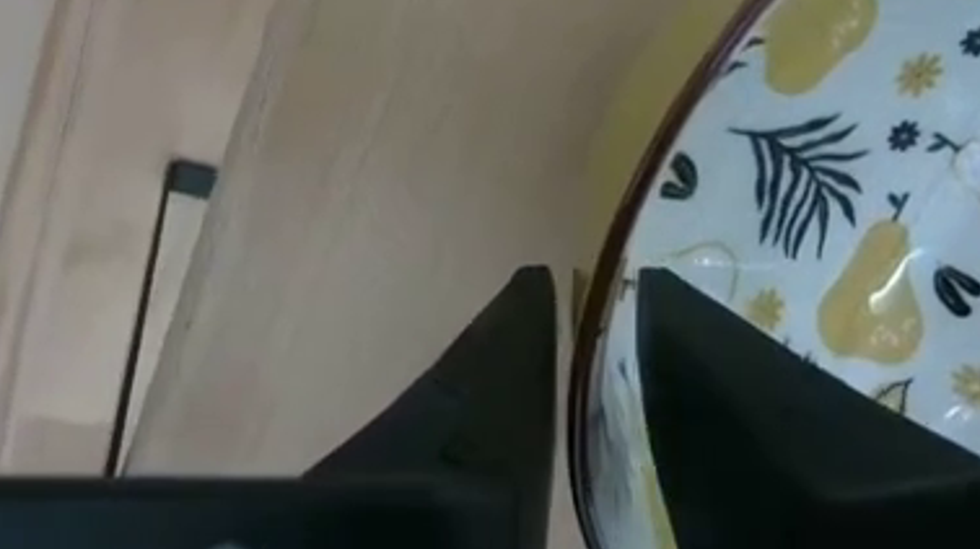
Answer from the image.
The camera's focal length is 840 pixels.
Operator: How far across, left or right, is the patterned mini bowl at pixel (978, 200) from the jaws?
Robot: Right by 0.065 metres
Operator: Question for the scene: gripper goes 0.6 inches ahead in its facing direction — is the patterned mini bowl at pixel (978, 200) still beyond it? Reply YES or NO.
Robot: YES
